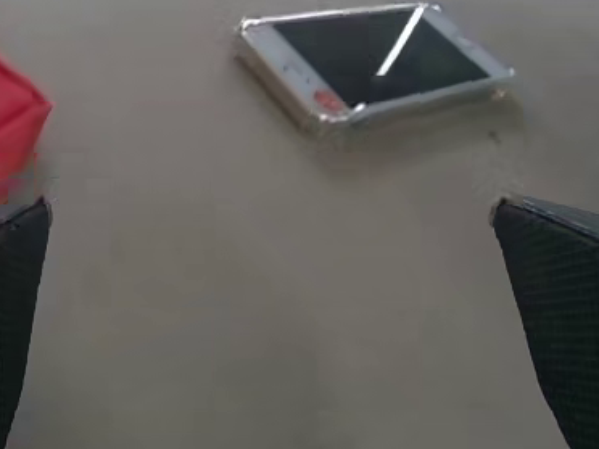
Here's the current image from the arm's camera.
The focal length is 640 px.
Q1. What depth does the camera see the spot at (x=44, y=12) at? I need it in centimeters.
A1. roughly 20.7 cm

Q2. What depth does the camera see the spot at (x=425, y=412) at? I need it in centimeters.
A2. roughly 16.0 cm

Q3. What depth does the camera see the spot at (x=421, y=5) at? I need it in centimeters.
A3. roughly 29.6 cm

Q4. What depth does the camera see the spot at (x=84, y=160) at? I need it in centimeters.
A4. roughly 17.2 cm

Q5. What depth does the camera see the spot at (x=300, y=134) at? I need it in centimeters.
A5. roughly 21.8 cm

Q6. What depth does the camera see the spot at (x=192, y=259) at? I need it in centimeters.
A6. roughly 16.5 cm

